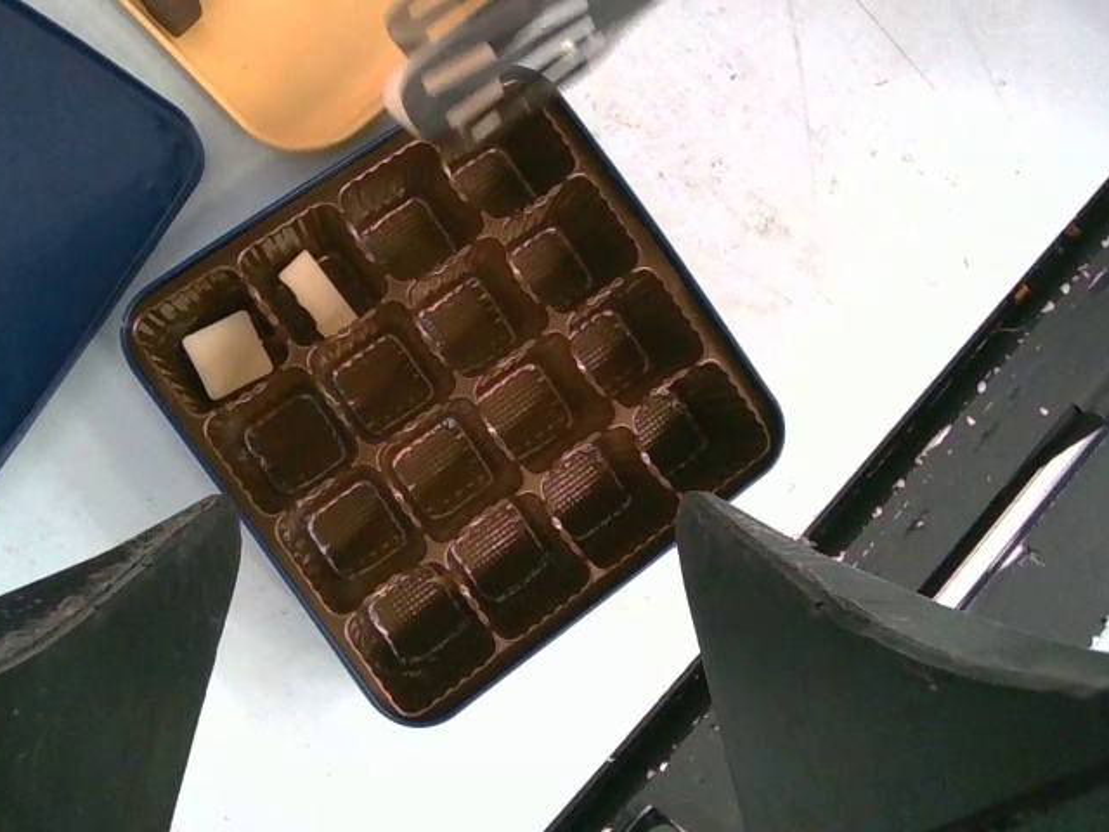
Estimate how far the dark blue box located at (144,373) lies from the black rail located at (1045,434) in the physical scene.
15.7 in.

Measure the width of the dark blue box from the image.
7.2 in.

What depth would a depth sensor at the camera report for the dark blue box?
10.0 in.

